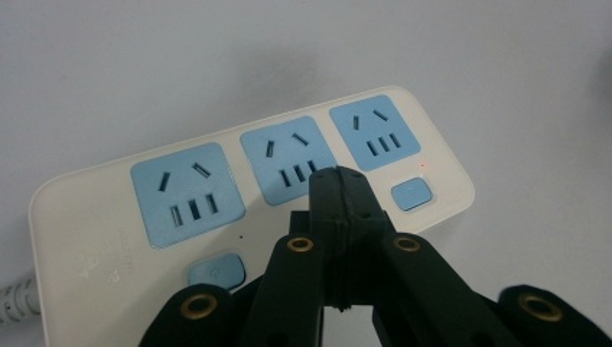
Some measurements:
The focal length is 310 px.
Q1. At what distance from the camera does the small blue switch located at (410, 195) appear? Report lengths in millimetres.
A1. ~132 mm

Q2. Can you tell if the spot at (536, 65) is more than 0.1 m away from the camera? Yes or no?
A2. yes

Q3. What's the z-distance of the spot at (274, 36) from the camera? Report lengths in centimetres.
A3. ~19.9 cm

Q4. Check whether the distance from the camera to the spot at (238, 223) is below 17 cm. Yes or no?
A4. yes

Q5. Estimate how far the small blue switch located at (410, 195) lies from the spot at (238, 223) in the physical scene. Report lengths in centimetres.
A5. ~7.2 cm

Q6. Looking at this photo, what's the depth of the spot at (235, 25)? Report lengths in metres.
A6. ~0.197 m

